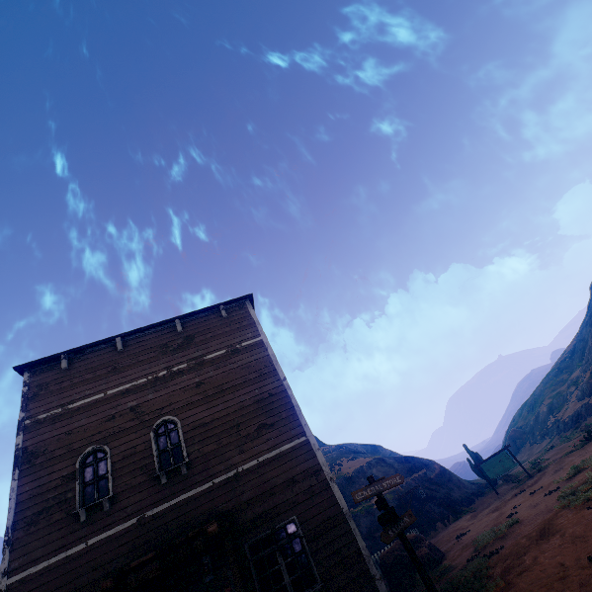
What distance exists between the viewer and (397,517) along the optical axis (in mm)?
8120

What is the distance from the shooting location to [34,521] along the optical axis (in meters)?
8.27

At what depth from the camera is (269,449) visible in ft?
31.3

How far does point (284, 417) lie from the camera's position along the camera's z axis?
10.2 metres

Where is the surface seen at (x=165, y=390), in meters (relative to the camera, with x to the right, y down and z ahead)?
(-4.38, 3.20, 10.69)

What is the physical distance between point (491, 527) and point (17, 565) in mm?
16998

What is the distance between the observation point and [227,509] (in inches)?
335

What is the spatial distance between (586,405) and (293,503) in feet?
125

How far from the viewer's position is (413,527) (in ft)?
72.4

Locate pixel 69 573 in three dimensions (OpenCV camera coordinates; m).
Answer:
(-5.35, 6.58, 7.62)

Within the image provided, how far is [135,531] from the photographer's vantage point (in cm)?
817

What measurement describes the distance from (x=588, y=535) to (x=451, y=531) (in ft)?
44.2

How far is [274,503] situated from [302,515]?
0.82m

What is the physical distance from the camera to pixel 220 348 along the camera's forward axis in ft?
38.9

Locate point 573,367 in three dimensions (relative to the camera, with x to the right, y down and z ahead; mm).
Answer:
(42995, 11133, 48562)

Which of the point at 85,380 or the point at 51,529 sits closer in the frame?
the point at 51,529

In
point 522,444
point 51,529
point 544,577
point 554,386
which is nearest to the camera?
point 544,577

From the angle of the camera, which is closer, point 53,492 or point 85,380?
point 53,492

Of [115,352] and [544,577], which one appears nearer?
[544,577]

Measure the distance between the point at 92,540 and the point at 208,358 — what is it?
5.53m

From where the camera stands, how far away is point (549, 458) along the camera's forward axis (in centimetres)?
2606

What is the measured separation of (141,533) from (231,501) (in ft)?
7.46

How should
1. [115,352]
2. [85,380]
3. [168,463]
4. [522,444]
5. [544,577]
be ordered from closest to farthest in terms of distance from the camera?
[544,577], [85,380], [115,352], [168,463], [522,444]
